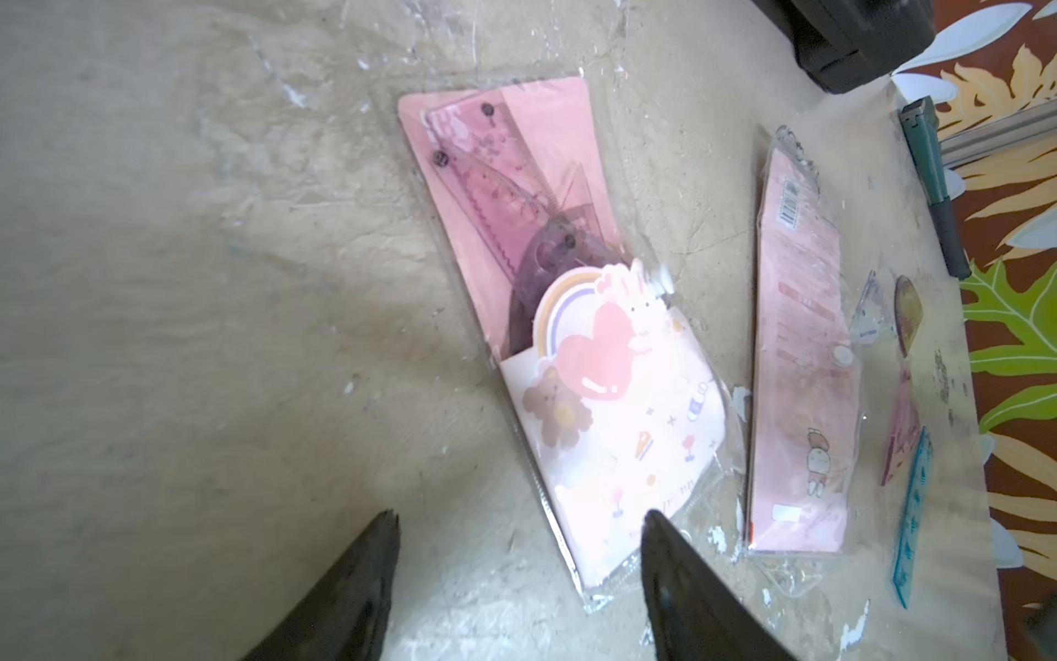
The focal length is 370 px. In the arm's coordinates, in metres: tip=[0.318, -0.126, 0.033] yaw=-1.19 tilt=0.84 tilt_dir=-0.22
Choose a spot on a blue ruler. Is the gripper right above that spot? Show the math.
Blue ruler: at (922, 460)
Where the gripper would land: (486, 513)
Offset right in the picture ≈ 0.448 m
Offset up in the picture ≈ -0.019 m (measured in the arm's xy plane; from this camera angle, the point appears above the landing spot)
Picture right, in the arm's axes = (cos(yaw), sin(yaw)) = (cos(-1.19), sin(-1.19)) = (0.372, -0.928)
Picture up, in the arm's axes = (-sin(yaw), cos(yaw)) = (0.928, 0.372)
Move = offset right * picture right + offset up * picture up = 0.448 * (0.372, -0.928) + (-0.019) * (0.928, 0.372) = (0.149, -0.423) m
New position = tip + move = (0.318, -0.126) + (0.149, -0.423) = (0.467, -0.549) m
Length of the move = sqrt(0.149^2 + (-0.423)^2) = 0.448 m
Lined up (within 0.02 m)? 0.448 >= 0.02, so no
